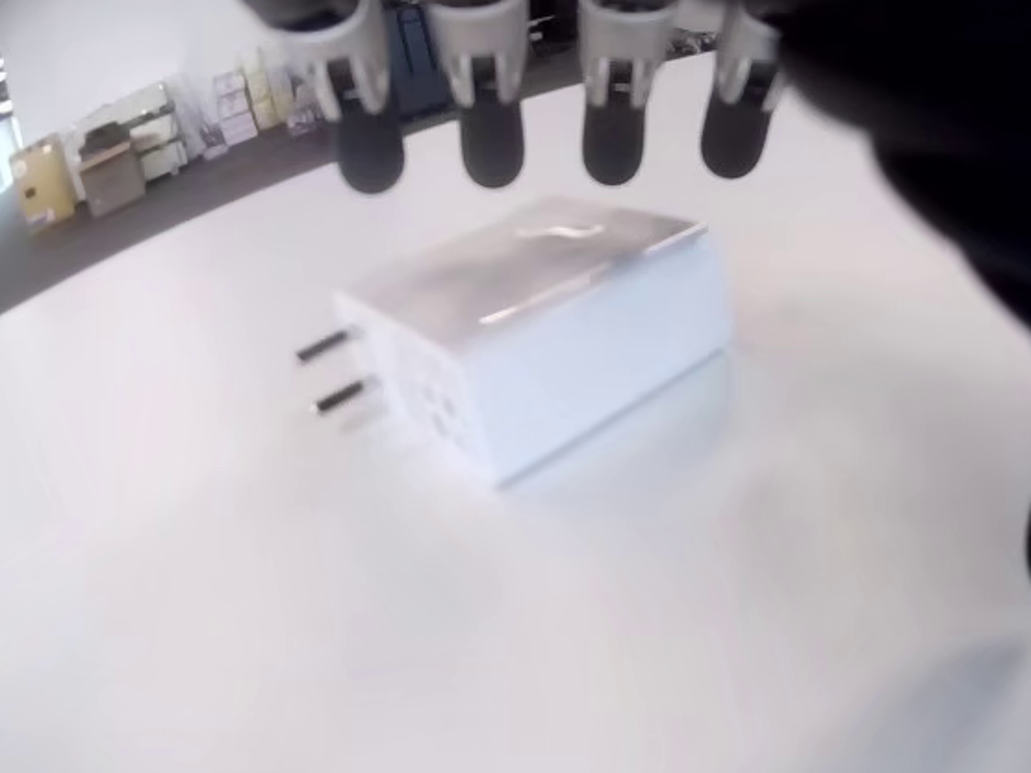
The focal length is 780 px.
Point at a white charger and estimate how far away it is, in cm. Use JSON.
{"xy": [536, 353], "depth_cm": 12.7}
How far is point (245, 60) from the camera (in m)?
4.712
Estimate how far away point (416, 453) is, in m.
0.151
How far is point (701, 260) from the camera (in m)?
0.144
